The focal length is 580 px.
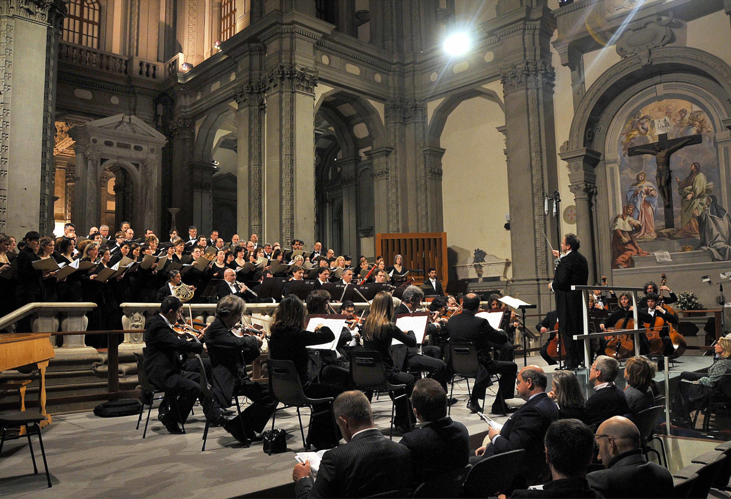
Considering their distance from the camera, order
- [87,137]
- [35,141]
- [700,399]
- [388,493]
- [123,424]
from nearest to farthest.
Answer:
1. [388,493]
2. [700,399]
3. [123,424]
4. [35,141]
5. [87,137]

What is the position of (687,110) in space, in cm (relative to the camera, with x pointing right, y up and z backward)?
(777, 336, -1401)

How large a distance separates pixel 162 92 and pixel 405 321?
17.8 metres

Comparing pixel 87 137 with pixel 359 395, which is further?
pixel 87 137

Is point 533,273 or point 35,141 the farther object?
point 533,273

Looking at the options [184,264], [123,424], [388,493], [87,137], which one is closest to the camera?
[388,493]

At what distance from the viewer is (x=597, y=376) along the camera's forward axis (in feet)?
14.7

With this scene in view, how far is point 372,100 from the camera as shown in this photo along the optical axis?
18.6m

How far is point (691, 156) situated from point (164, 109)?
1696cm

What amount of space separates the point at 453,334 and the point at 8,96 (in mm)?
9660

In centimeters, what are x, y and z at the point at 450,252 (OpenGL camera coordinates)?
(268, -8, -1839)

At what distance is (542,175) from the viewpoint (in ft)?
51.3

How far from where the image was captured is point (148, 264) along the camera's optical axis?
8.93 meters

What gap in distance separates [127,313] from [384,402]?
365 centimetres

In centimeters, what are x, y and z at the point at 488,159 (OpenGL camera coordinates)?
(374, 275, -1770)

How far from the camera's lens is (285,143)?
627 inches

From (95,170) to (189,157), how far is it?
12.5 ft

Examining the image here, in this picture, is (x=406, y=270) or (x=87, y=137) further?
(x=87, y=137)

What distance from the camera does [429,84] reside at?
18.6 meters

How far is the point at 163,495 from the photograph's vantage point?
3.81m

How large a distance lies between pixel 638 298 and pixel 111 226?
19.6m

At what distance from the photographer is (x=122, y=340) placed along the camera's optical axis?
848 centimetres

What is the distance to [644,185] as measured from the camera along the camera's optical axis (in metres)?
14.6
